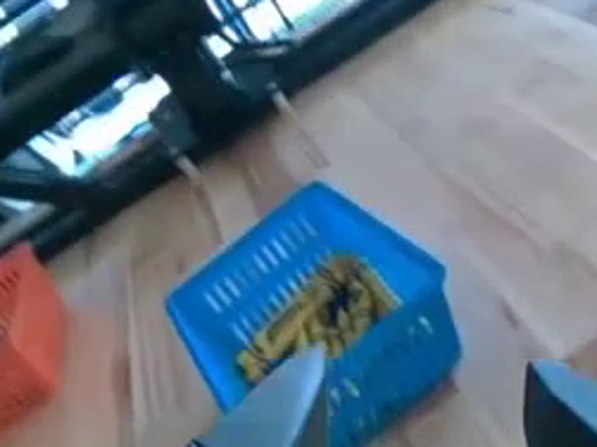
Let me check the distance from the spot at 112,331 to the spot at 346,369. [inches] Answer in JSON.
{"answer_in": 11.9}
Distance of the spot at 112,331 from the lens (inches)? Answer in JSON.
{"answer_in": 22.9}
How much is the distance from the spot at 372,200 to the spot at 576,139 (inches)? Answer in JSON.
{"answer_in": 5.5}
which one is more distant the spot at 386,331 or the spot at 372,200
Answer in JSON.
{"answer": "spot at 372,200"}
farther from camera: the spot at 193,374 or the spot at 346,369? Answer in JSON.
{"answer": "spot at 193,374"}
